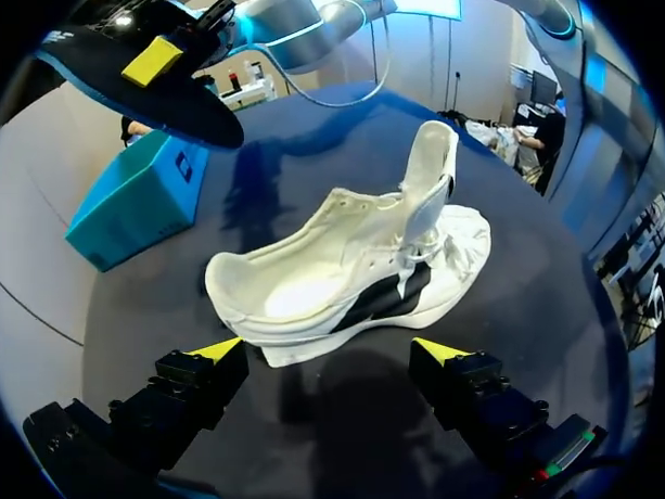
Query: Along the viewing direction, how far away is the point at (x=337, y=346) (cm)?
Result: 21.0 cm
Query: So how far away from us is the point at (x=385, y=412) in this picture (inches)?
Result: 6.6 in
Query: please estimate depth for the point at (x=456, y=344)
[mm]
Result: 196 mm
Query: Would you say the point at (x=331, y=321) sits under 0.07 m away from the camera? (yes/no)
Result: No
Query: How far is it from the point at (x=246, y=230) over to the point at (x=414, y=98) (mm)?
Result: 2331 mm
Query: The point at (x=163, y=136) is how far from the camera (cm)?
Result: 46.9 cm
